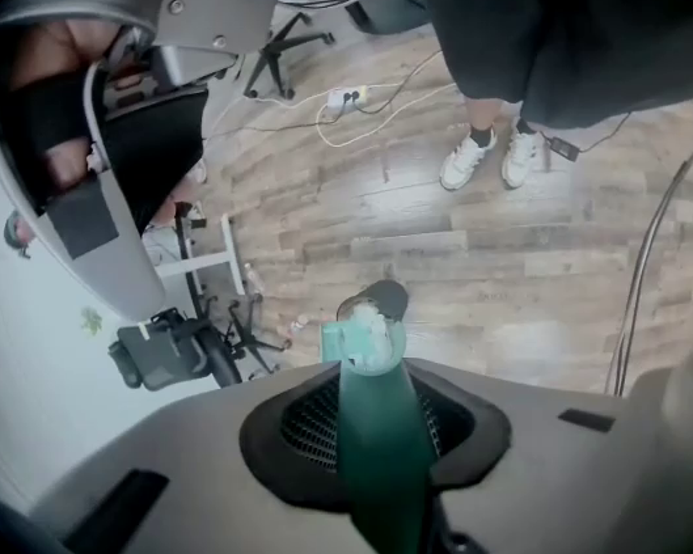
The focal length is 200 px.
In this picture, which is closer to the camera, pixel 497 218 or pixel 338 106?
pixel 497 218

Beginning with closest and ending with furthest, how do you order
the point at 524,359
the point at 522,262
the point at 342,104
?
1. the point at 522,262
2. the point at 524,359
3. the point at 342,104

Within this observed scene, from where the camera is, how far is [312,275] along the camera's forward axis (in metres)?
1.071

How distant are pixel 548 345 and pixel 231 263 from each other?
73.78 inches

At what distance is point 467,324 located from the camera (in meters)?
0.739

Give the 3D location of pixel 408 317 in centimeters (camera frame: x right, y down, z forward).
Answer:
(27.8, 18.9, 86.8)

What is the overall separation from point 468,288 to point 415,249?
268 mm

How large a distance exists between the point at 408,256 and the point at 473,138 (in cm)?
50.9

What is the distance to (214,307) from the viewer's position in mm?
1886

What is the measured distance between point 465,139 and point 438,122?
0.165 m

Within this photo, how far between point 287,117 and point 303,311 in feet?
3.730

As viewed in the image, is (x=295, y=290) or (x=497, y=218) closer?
(x=497, y=218)

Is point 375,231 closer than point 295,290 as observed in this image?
Yes

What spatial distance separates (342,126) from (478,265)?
860 mm

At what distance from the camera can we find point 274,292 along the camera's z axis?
1282 millimetres

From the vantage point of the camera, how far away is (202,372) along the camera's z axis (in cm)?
128.5

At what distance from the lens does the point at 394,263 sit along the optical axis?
827 mm

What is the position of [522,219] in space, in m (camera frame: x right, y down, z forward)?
(0.631, -0.203, 0.534)

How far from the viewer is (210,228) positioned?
1.570 m

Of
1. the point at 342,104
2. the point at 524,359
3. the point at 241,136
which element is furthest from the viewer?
the point at 241,136

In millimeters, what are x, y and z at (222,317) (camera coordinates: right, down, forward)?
(-1246, 414, 1838)

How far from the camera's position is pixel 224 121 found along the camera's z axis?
120.8 cm

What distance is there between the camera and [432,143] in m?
0.621
